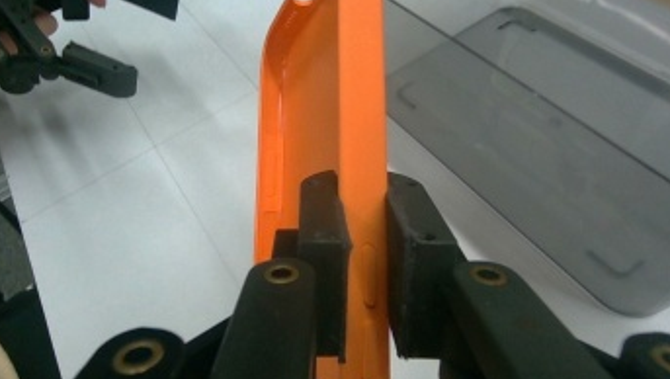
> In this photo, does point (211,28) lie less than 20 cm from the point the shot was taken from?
no
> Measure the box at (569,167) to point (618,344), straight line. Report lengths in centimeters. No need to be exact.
About 10 cm apart.
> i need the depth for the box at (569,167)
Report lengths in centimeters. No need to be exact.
19 cm.
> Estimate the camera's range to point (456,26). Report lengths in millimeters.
Depth: 348 mm.
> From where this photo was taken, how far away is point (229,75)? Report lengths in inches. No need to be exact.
14 in.
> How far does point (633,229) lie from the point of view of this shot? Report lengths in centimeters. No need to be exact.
Close to 18 cm.
